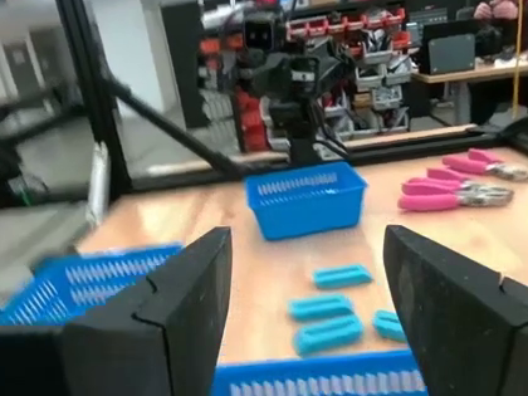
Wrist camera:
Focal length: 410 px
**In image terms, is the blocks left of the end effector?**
No.

